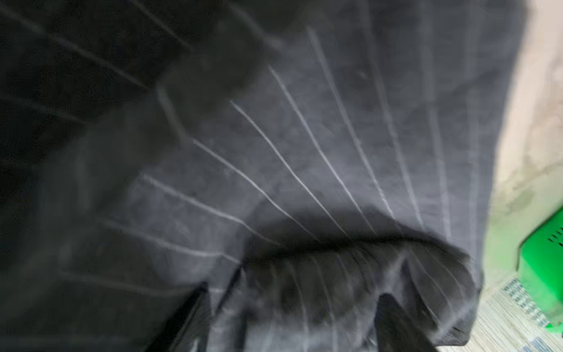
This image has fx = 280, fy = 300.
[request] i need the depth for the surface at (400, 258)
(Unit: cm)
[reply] That's 13.2 centimeters.
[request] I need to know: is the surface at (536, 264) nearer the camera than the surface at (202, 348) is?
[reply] No.
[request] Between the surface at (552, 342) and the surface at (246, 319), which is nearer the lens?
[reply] The surface at (246, 319) sits closer.
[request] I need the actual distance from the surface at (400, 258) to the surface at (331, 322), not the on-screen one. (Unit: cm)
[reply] I'd say 4.5 centimeters.
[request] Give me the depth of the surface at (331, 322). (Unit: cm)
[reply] Close to 11.1 centimeters.
